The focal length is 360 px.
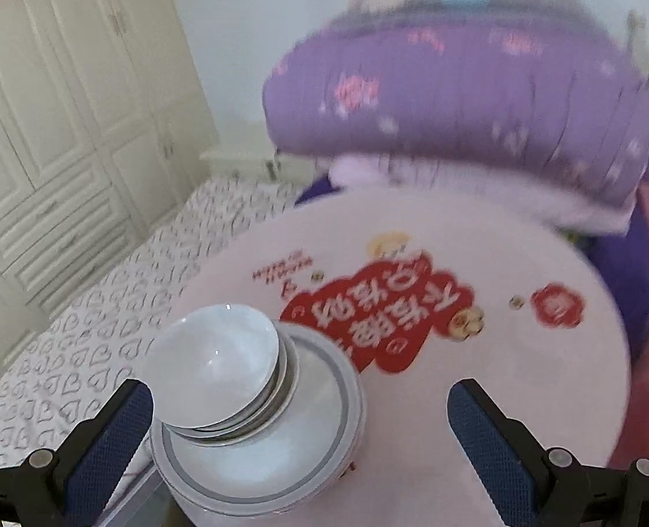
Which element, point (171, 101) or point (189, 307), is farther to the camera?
point (171, 101)

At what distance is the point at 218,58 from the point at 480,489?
2.158 m

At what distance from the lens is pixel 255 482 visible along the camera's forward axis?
25.0 cm

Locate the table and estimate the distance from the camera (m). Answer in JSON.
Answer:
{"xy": [508, 351], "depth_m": 0.333}

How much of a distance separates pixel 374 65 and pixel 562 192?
0.505 metres

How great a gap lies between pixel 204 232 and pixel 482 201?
1203 millimetres

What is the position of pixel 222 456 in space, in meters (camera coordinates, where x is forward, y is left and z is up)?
(0.283, 0.091, -0.176)

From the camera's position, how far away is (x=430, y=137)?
0.704 meters

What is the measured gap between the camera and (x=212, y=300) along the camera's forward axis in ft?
1.583

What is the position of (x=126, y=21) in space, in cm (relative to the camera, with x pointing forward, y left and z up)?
(140.7, 104.6, 135.9)

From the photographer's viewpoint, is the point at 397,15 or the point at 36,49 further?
the point at 36,49

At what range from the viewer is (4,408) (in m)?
0.866

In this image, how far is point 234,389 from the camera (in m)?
0.245

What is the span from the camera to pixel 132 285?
4.229 ft

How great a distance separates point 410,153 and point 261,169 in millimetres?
970

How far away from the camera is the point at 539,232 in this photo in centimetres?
46.6

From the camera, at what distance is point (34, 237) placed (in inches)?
53.00

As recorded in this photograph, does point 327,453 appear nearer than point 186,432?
No
